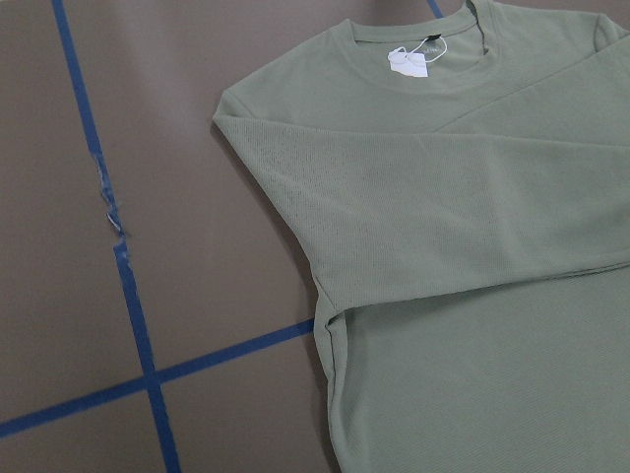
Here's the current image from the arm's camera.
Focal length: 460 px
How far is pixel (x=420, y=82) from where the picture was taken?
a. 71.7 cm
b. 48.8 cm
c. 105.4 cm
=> b
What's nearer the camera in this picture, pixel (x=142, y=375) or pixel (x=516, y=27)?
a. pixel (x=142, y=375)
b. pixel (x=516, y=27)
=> a
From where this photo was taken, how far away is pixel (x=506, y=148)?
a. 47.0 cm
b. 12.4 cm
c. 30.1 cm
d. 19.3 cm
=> a
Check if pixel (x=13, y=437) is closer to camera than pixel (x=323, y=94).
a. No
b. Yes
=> b
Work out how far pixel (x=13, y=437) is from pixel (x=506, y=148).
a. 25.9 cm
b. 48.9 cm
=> b
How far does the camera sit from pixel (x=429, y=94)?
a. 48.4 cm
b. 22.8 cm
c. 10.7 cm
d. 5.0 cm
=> a
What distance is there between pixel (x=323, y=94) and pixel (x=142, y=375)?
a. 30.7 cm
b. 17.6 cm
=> a
